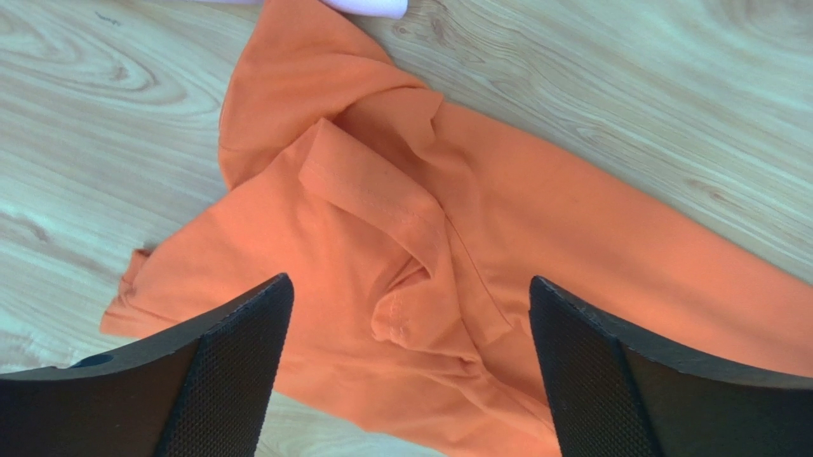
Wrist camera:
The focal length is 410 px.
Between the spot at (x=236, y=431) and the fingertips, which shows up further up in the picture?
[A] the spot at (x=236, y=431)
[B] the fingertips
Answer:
B
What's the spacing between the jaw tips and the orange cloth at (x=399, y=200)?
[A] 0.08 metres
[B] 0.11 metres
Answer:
A
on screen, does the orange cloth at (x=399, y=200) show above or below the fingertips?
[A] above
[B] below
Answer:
A
